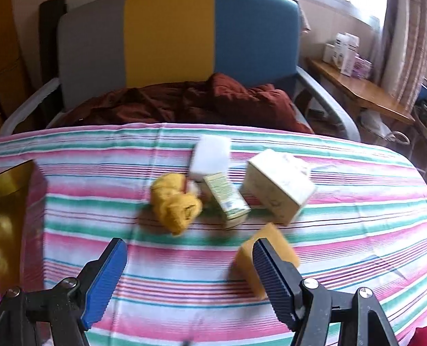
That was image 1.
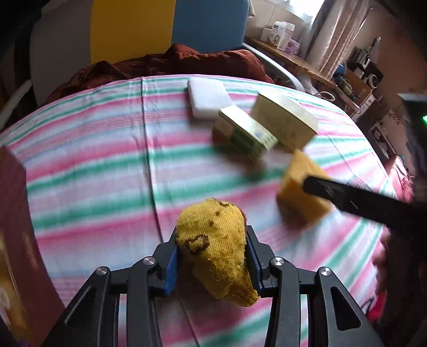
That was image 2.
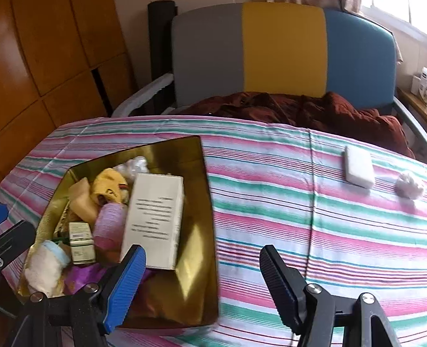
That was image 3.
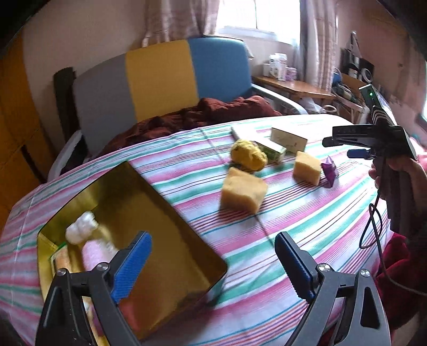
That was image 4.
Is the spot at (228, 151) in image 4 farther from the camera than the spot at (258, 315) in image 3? yes
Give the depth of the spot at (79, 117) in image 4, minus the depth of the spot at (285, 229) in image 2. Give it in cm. 52.8 centimetres
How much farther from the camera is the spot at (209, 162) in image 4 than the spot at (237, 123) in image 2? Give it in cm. 18.1 centimetres
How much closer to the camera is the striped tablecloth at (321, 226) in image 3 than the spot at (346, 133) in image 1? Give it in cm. 29.3 centimetres
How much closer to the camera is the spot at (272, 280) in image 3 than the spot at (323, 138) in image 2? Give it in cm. 18.8 centimetres
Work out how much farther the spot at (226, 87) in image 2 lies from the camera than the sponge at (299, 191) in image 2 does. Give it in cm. 12.0 centimetres
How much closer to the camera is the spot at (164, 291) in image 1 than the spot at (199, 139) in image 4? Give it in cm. 22.3 centimetres
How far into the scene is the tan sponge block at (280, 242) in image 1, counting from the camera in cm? 22.4 centimetres
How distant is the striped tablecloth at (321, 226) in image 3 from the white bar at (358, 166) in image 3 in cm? 15.2 centimetres
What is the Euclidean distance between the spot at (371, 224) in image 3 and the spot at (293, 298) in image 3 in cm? 26.9 centimetres
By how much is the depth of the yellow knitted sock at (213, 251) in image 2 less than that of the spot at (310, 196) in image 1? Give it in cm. 17.5 centimetres
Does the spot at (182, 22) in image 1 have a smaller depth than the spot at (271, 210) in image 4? no
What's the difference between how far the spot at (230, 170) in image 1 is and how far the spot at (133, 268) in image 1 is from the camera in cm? 13.0 centimetres
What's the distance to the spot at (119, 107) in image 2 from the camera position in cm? 18.5 centimetres
